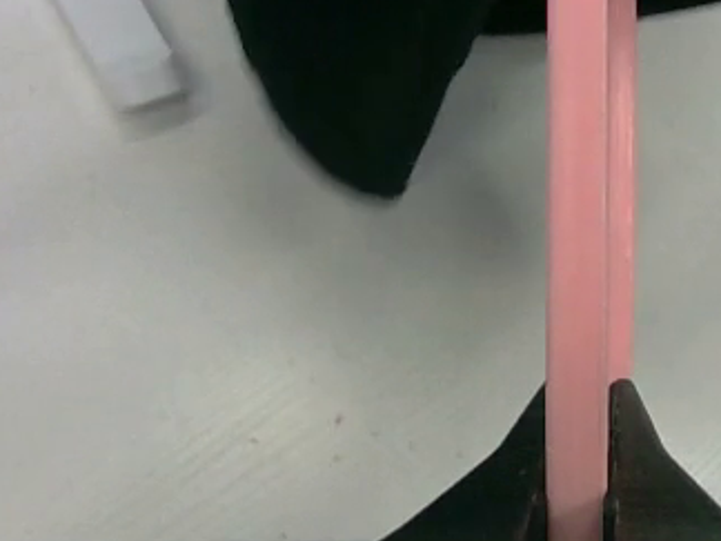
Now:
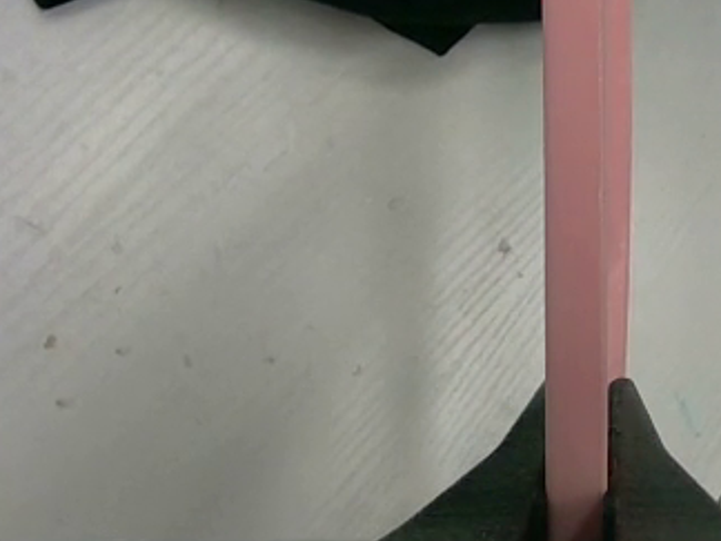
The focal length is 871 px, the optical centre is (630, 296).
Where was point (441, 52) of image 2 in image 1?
hidden
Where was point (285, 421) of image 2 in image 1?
hidden
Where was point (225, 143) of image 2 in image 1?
[458, 319]
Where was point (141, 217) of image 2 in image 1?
[404, 355]
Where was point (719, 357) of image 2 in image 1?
out of view
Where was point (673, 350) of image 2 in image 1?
out of view
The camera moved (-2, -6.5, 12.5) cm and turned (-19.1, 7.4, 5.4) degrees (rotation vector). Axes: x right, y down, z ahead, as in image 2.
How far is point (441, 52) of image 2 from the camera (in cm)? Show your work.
Same point in image 1: hidden, so can't triangulate
Estimated depth ≈ 26.4 cm
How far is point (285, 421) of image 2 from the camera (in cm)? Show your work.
Same point in image 1: hidden, so can't triangulate
Estimated depth ≈ 24.1 cm
